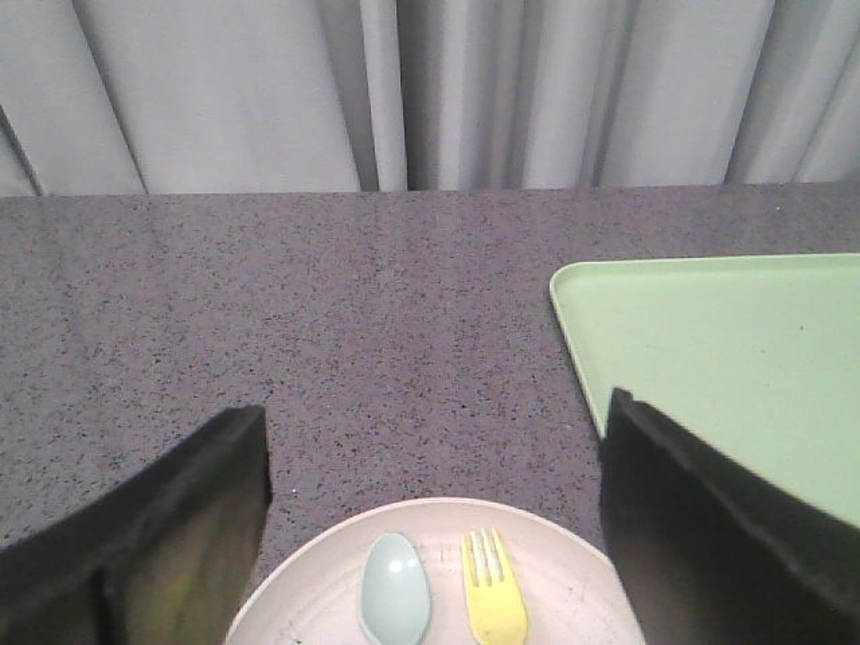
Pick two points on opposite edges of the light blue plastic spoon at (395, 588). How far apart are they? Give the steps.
Actual span ≈ 3.2 cm
Edges: (360, 588), (429, 588)
Apparent span = 429 - 360 = 69 px
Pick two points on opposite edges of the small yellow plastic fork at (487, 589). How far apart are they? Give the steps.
Actual span ≈ 2.6 cm
Edges: (465, 595), (518, 582)
Apparent span = sqrt((518 - 465)^2 + (595 - 582)^2) = 55 px
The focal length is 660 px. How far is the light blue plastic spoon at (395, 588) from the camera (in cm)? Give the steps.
Depth = focal length * actual span / apparent span = 660 * 3.2 / 69 = 30.6 cm
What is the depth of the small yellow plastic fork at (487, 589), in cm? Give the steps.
Depth = focal length * actual span / apparent span = 660 * 2.6 / 55 = 31.2 cm
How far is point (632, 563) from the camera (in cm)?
10.0
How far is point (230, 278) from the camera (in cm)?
50.8
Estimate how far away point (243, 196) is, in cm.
60.5
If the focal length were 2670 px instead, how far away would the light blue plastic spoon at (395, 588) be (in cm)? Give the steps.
Depth = focal length * actual span / apparent span = 2670 * 3.2 / 69 = 123.8 cm
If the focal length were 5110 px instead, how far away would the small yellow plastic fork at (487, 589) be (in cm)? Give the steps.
Depth = focal length * actual span / apparent span = 5110 * 2.6 / 55 = 241.6 cm
